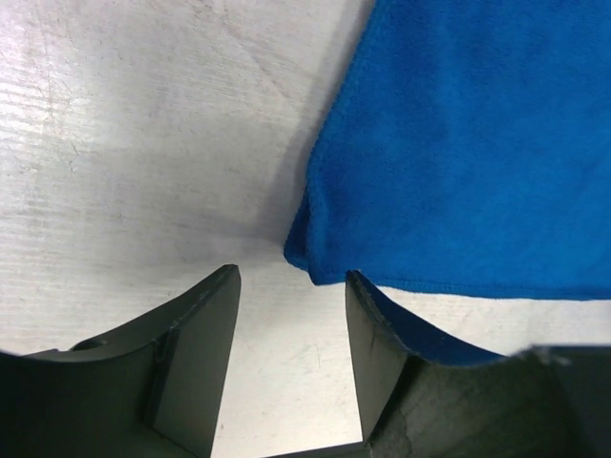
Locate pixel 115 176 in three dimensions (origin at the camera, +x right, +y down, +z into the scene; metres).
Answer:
(-0.063, -0.019, 0.126)

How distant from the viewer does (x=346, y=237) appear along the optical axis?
167mm

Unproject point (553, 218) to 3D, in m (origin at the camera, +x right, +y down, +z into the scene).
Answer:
(0.141, -0.008, 0.209)

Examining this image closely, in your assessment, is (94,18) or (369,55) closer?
(94,18)

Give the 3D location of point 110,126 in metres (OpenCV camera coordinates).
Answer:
(-0.061, -0.034, 0.117)

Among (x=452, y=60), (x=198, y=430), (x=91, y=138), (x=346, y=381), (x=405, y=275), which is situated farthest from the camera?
(x=346, y=381)

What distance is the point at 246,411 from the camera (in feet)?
0.735

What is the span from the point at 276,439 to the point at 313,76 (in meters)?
0.231

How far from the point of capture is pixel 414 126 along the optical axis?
0.484 feet

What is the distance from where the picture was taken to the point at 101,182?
0.126 metres

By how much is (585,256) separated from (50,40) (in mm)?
298

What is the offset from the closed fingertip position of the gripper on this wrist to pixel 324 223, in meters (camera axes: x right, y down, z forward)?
(0.014, -0.021, 0.008)

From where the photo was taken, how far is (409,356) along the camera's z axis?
0.213 ft

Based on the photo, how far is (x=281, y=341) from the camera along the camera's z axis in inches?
7.87

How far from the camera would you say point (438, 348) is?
0.072 meters

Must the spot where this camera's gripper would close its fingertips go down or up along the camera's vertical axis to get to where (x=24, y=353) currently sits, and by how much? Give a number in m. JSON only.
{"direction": "down", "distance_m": 0.032}

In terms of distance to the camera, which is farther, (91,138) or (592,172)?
(592,172)

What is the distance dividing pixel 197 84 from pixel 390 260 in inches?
4.64

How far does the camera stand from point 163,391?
0.073 metres

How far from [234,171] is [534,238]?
17.6cm

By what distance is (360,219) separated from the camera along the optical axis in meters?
0.164

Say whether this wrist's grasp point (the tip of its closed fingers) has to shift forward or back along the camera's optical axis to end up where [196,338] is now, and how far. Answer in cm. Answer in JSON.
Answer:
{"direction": "back", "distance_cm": 5.6}

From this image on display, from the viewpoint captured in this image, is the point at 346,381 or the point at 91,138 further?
the point at 346,381

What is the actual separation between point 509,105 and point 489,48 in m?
0.029

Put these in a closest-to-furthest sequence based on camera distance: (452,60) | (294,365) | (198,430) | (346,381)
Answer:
(198,430)
(452,60)
(294,365)
(346,381)

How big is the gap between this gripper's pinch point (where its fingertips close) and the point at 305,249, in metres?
0.018

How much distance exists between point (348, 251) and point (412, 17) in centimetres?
9.5
